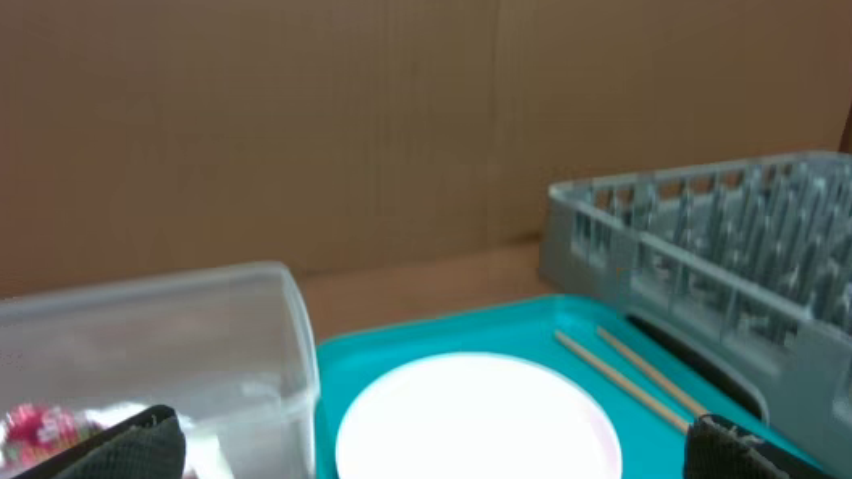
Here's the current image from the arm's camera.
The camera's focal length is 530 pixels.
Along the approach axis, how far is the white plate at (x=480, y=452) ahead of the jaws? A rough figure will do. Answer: approx. 8 inches
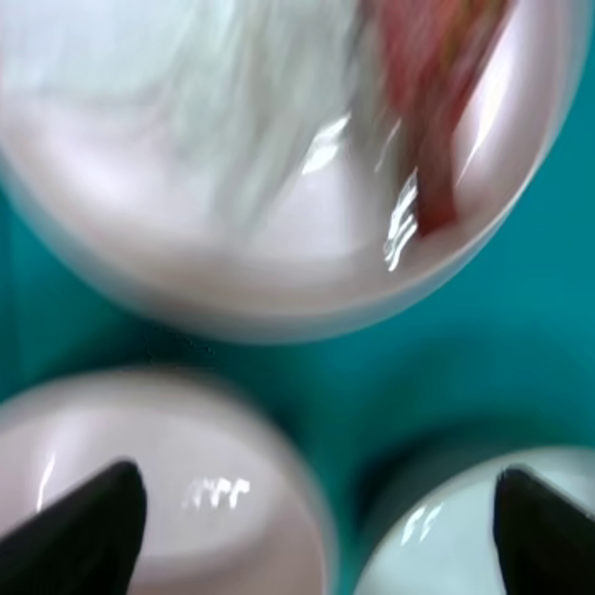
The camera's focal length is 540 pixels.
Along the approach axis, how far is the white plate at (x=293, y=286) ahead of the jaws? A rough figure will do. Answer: approx. 4 inches
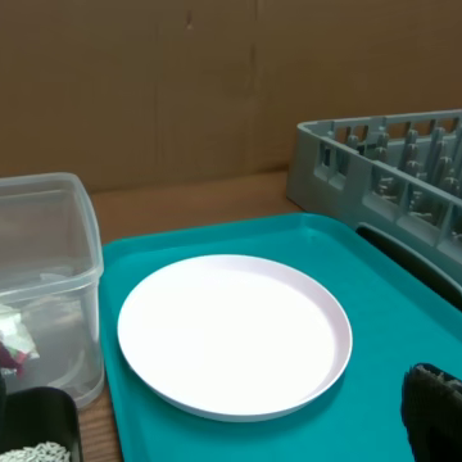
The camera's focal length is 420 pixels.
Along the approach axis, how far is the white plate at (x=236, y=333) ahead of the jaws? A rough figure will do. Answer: approx. 8 inches
